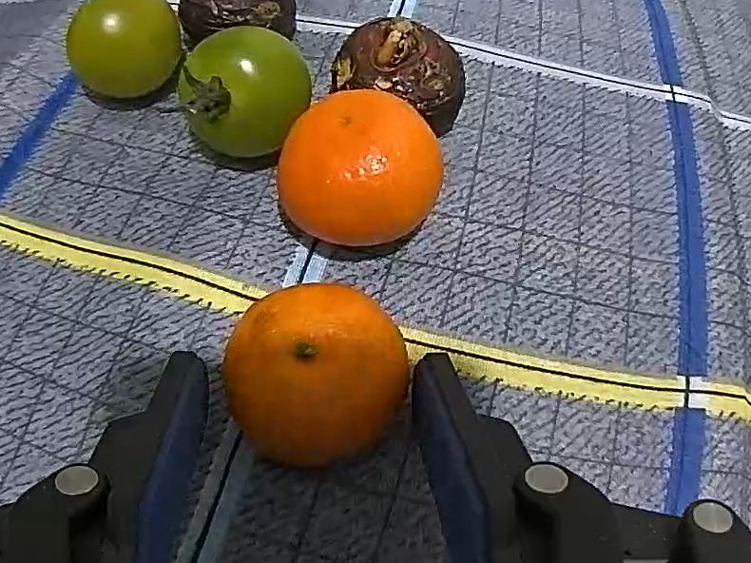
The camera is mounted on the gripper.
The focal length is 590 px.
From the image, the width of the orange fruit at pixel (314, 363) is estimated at 3.6 centimetres.
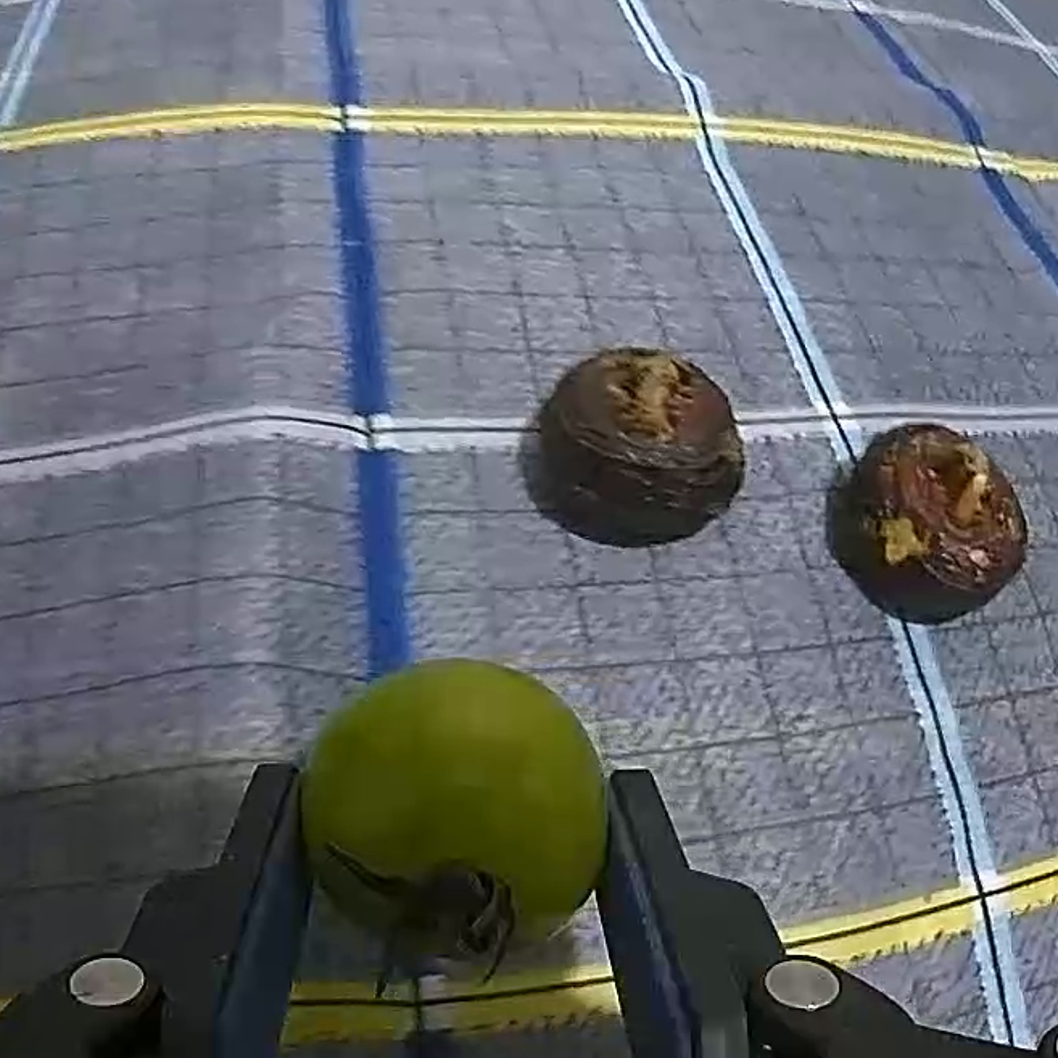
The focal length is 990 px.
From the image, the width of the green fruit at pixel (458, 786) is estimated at 3.4 centimetres.
